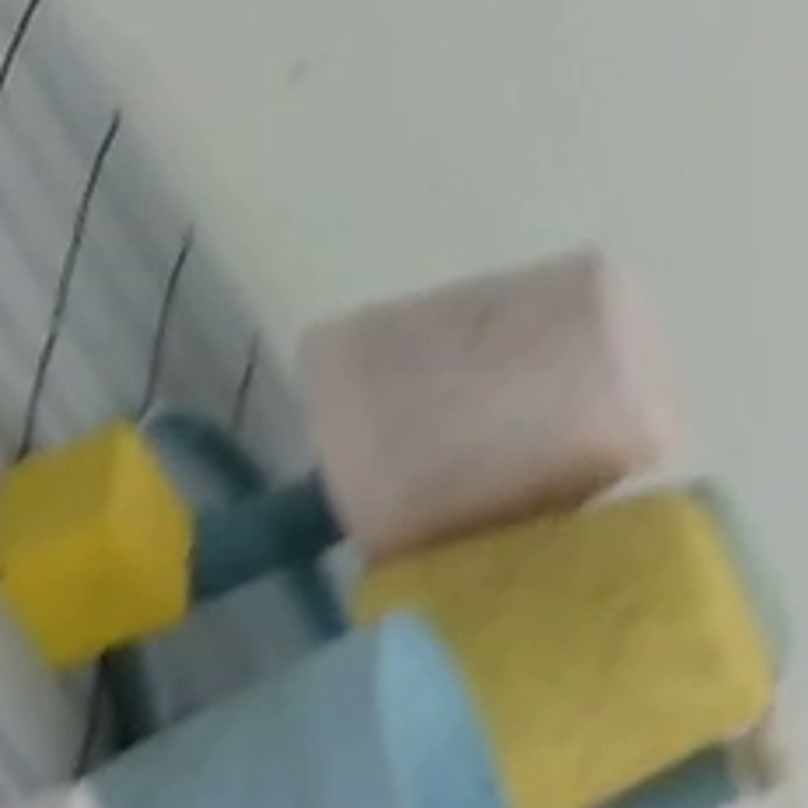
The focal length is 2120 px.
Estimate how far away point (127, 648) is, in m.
0.53
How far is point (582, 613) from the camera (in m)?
0.50
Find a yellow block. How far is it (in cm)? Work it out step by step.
Location: (606, 638)
Opposite edges: (477, 691), (730, 564)
Span in pixels = sqrt((730 - 477)**2 + (691 - 564)**2) = 283 px
Actual span ~ 6.7 cm
Depth = focal length * actual span / span in pixels = 2120 * 6.7 / 283 = 50.2 cm
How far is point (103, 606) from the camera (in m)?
0.49
